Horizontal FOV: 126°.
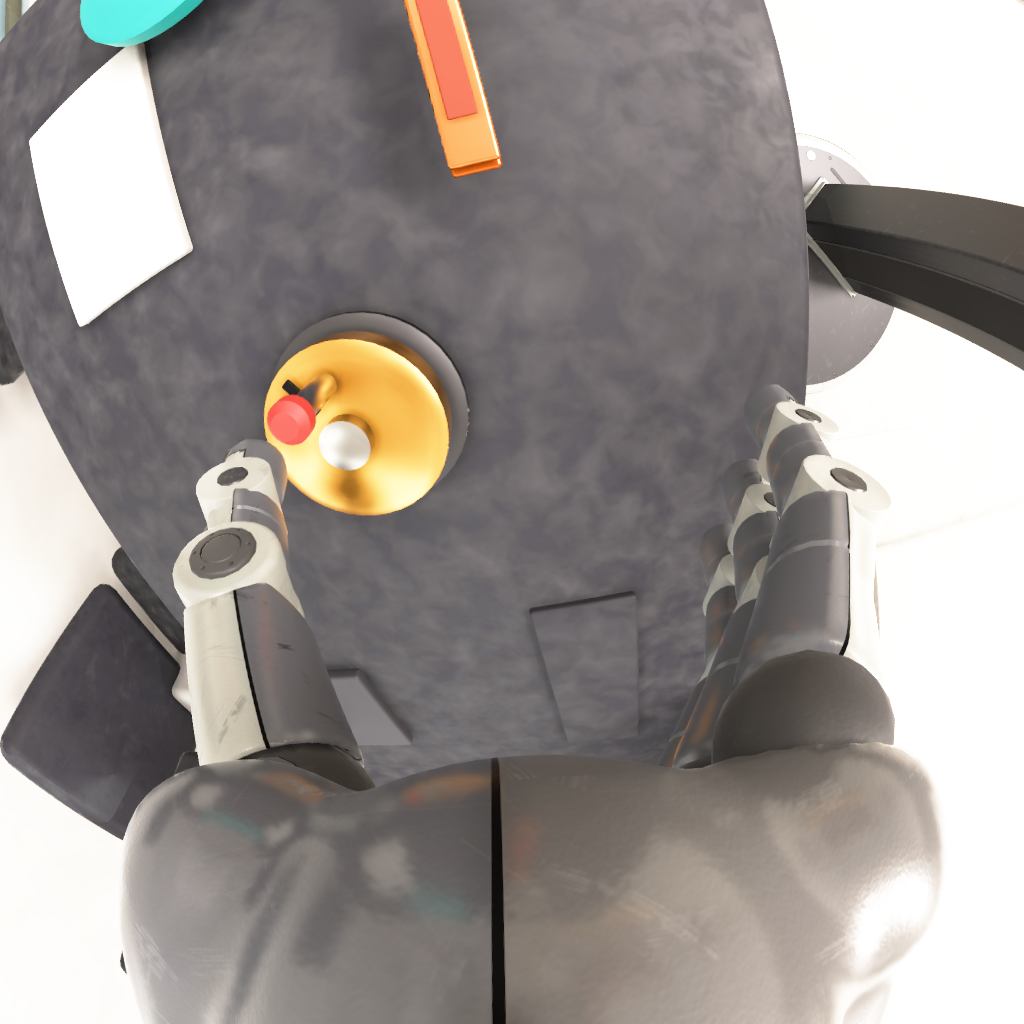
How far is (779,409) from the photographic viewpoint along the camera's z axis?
0.12 metres

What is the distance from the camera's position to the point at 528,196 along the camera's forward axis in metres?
0.30

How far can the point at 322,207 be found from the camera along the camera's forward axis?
29.3 cm

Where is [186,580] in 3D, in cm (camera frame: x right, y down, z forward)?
(-7.3, 1.5, 8.6)

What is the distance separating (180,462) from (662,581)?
57.6cm

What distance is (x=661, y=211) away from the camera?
0.30 metres

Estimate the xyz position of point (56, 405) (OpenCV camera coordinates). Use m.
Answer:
(-0.571, -0.134, 0.370)

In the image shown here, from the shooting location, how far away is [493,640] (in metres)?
0.58

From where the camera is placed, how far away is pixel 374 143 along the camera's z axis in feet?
0.87

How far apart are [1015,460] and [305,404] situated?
8.880 feet

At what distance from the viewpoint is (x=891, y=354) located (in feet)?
3.48

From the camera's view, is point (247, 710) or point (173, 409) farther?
point (173, 409)

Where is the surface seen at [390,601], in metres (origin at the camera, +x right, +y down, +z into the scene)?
(-0.148, 0.109, 0.544)

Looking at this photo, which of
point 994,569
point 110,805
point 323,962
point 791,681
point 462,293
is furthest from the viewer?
point 994,569

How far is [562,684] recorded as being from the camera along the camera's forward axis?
631 mm

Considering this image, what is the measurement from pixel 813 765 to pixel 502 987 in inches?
1.32

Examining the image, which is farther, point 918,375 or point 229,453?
point 918,375

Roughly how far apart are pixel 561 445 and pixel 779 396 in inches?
11.73

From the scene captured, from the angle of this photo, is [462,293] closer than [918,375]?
Yes

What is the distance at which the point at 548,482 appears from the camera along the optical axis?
0.45m

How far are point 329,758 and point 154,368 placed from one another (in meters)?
0.49

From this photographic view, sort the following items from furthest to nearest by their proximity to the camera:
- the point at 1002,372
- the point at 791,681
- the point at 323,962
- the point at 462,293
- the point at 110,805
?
the point at 1002,372 > the point at 110,805 > the point at 462,293 > the point at 791,681 > the point at 323,962

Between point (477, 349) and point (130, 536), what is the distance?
1.771ft
